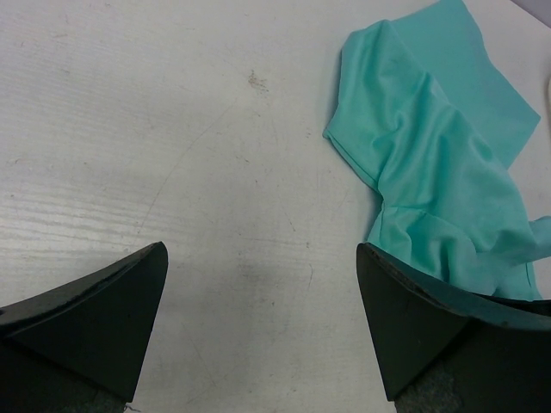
Query: How far apart sideways are the gripper tips and the cloth at [431, 137], and in what direction? Round it. Reply in plain English.
Result: My estimate is 14 centimeters right.
Query: if the hand moves 38 centimeters straight ahead, does it still fall short of the cloth at [431, 137]
Yes or no?
Result: no
